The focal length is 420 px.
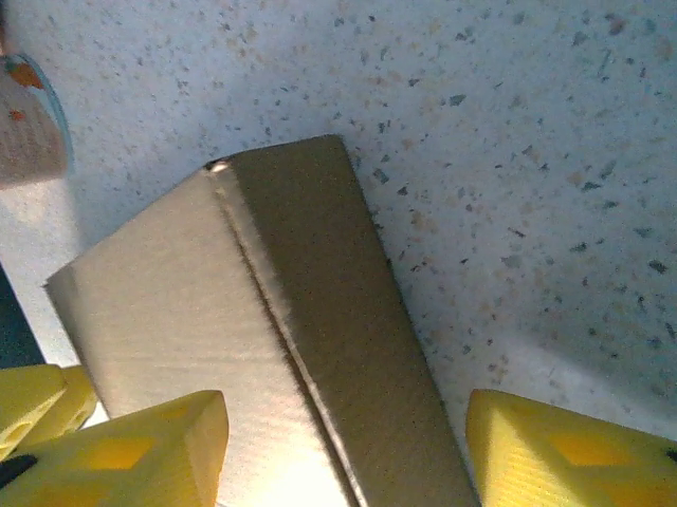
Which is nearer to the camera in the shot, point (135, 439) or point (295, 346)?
point (135, 439)

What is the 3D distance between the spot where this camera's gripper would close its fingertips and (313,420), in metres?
0.01

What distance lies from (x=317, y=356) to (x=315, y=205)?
0.04m

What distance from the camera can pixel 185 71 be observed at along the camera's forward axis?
0.15 m

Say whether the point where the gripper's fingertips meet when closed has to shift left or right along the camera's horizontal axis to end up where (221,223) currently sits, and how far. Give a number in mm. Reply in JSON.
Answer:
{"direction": "left", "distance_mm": 28}

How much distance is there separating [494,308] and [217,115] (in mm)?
113

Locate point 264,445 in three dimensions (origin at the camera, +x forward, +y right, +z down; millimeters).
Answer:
(118, -21, 54)

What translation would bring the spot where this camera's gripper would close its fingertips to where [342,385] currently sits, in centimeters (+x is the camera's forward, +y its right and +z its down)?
(0.7, -0.1, -0.4)

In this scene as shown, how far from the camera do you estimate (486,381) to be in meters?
0.11

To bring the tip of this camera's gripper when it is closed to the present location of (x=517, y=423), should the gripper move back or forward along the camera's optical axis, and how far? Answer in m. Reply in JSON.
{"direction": "back", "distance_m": 0.021}

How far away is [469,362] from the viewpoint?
0.379 feet

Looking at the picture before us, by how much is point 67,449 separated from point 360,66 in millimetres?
101

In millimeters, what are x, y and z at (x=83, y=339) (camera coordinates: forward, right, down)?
(212, -133, 42)

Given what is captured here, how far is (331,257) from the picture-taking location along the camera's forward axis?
0.10 metres

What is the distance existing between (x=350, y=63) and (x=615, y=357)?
0.09 metres

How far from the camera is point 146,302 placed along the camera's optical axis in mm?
139

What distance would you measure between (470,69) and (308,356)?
73mm

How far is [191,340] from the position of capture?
126 mm

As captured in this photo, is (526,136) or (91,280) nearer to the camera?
(526,136)

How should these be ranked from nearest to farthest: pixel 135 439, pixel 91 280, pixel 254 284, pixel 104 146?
1. pixel 135 439
2. pixel 254 284
3. pixel 91 280
4. pixel 104 146

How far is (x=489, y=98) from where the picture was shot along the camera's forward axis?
0.288 feet

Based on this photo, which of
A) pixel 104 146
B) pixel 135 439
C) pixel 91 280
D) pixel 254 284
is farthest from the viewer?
pixel 104 146

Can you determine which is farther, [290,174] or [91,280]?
[91,280]

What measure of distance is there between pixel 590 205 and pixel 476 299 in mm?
36

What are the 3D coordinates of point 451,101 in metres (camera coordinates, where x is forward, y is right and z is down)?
(0.093, 0.025, -0.035)

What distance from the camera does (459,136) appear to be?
0.10m

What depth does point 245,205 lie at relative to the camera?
0.294 ft
